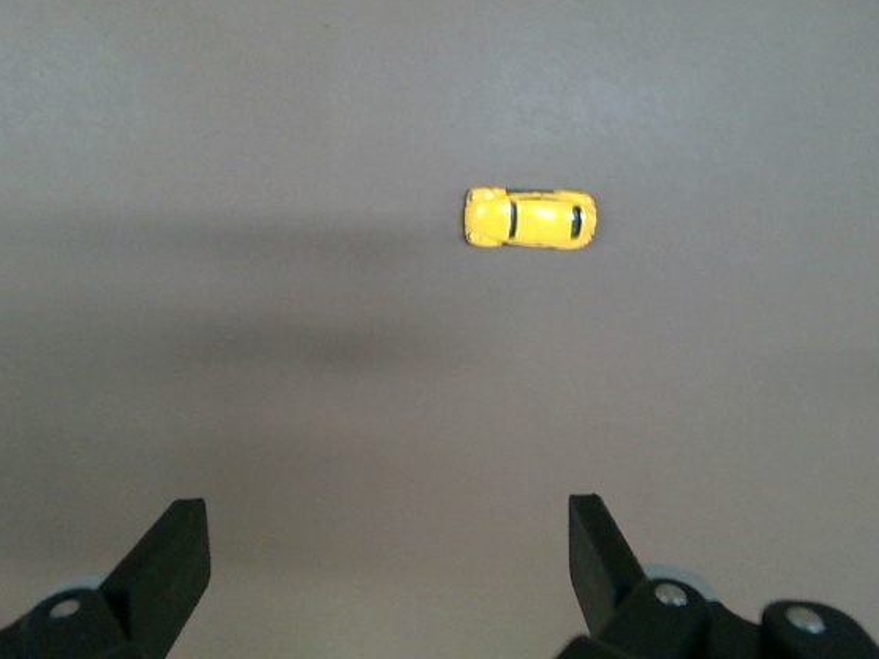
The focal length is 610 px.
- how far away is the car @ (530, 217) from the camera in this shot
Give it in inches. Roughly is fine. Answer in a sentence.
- In camera coordinates, the car @ (530, 217) has a depth of 18 in.
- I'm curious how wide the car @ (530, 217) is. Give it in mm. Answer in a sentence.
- The estimated width of the car @ (530, 217) is 43 mm.
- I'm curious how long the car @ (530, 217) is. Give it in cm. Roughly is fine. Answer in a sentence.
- The length of the car @ (530, 217) is about 10 cm.
